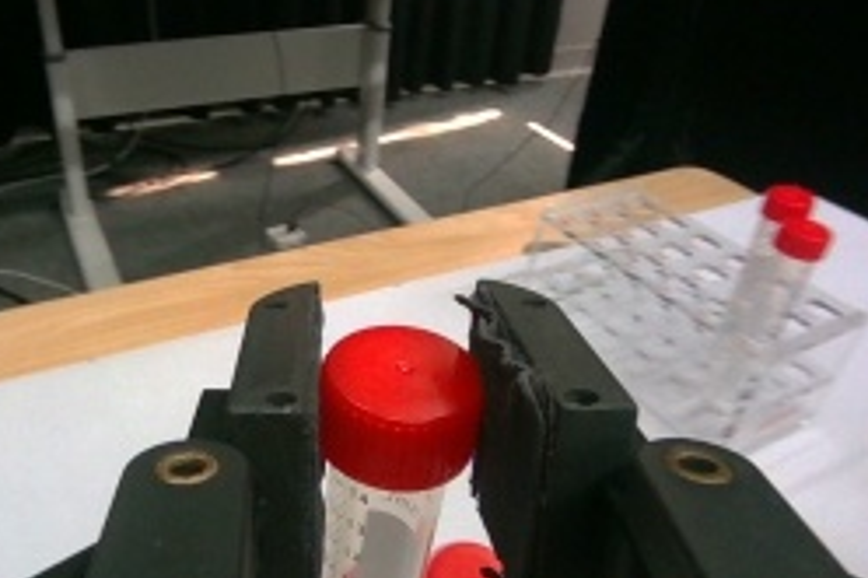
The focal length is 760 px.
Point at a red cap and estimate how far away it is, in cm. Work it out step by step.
Pixel: (400, 380)
Edges: (400, 327), (400, 488)
Span in pixels = 488 − 327 = 161 px
True span ≈ 1.9 cm
Distance = focal length × true span ÷ span in pixels = 760 × 1.9 ÷ 161 = 9.0 cm
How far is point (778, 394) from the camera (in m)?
0.372
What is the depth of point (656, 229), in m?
0.436
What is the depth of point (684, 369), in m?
0.384
